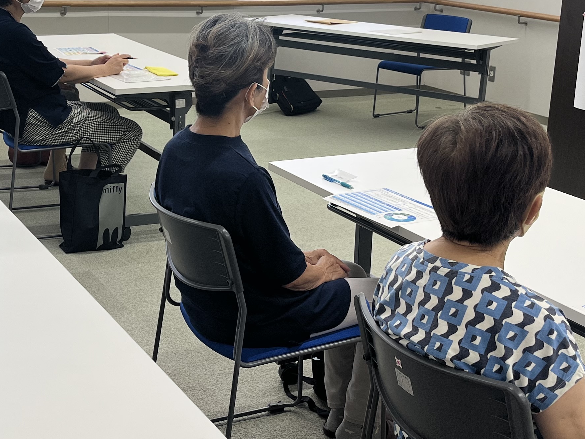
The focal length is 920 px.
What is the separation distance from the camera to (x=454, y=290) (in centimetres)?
156

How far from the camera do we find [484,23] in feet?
26.9

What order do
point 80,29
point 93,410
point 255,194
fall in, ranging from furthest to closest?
point 80,29 > point 255,194 > point 93,410

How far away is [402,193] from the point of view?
2689 millimetres

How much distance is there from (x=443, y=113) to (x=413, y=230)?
5.44 meters

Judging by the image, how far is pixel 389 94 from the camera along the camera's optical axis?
337 inches

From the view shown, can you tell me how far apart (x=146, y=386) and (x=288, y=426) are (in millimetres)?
1384

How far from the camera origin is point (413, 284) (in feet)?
5.38

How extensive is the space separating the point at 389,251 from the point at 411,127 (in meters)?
3.01

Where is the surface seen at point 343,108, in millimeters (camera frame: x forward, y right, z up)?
(7851, 432, 950)

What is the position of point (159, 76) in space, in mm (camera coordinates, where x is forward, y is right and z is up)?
(4434, -649, 695)

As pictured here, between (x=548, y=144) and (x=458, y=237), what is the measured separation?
22 centimetres

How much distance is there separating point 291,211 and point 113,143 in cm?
111

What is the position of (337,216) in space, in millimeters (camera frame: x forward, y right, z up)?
(5132, 244, 18)

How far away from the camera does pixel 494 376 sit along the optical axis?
5.02 feet

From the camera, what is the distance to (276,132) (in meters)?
6.82

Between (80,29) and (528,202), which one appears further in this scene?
(80,29)

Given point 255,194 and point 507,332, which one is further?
point 255,194

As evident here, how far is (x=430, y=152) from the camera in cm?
163

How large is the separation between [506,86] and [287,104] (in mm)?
1993

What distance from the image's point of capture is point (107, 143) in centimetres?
433

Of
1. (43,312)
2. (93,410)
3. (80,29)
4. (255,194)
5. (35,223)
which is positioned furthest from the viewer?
(80,29)

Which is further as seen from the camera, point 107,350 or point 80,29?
point 80,29
